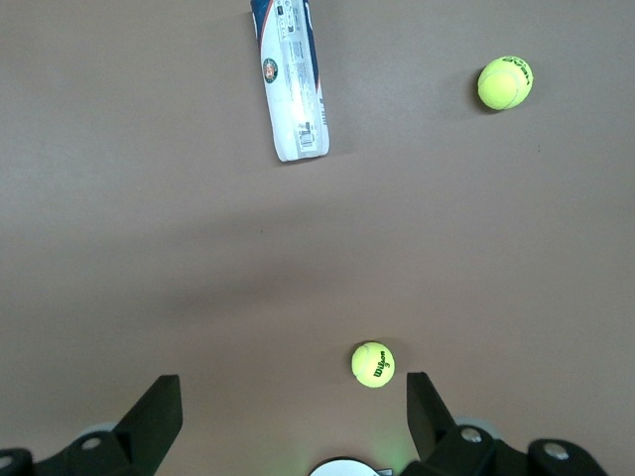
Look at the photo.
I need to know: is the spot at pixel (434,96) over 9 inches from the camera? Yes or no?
yes
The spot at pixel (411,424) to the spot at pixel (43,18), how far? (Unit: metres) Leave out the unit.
0.685
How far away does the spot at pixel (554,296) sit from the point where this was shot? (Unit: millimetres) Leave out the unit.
614
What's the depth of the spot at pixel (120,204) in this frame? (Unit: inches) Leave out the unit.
23.3
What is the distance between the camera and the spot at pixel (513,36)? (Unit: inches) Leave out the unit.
20.7
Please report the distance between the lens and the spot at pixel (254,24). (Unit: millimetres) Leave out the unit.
530
